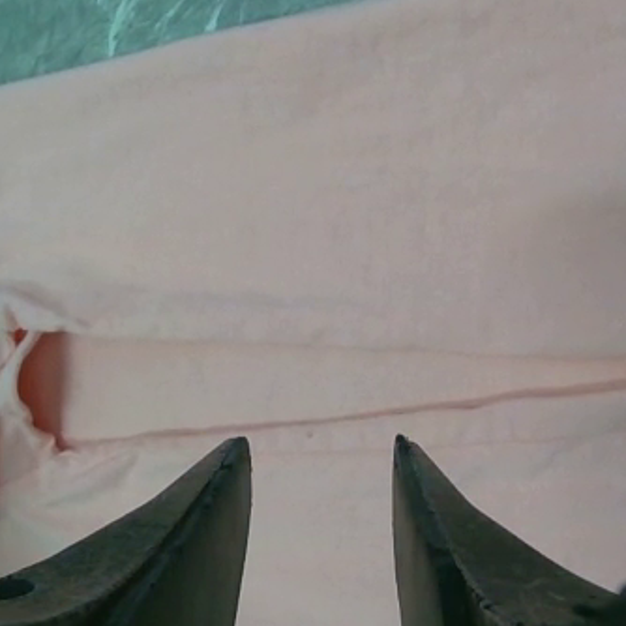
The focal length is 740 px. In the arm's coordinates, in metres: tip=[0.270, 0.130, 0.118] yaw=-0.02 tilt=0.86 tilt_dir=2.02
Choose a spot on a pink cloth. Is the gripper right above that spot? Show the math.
Pink cloth: pixel (568, 216)
Going straight down, the gripper lands at: (484, 385)
Error right in the image ≈ 0.025 m
Error up in the image ≈ 0.054 m
Image right, in the arm's axes = (cos(yaw), sin(yaw)) = (cos(-0.02), sin(-0.02)) = (1.000, -0.020)
Image up, in the arm's axes = (-sin(yaw), cos(yaw)) = (0.020, 1.000)
Move = error right · image right + error up · image up = 0.025 · (1.000, -0.020) + 0.054 · (0.020, 1.000) = (0.026, 0.053) m
Target = tip + move = (0.270, 0.130) + (0.026, 0.053) = (0.296, 0.183) m
Length of the move = √(0.026² + 0.053²) = 0.059 m
Lined up (within 0.02 m)? 0.059 ≥ 0.02, so no
